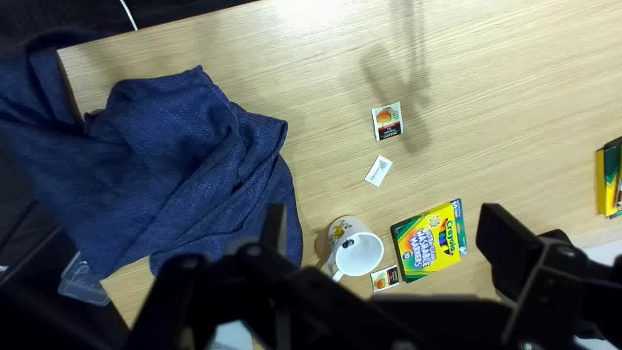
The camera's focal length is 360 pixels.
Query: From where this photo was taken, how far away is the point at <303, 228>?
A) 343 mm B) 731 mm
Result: B)
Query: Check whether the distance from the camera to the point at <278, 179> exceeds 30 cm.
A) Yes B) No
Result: A)
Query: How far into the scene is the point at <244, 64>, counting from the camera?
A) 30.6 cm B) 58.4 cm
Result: B)
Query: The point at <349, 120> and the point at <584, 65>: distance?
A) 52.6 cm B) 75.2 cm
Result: A)
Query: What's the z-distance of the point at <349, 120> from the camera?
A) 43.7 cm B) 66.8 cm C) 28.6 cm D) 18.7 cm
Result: B)
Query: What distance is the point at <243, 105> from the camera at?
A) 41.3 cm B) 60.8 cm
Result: B)
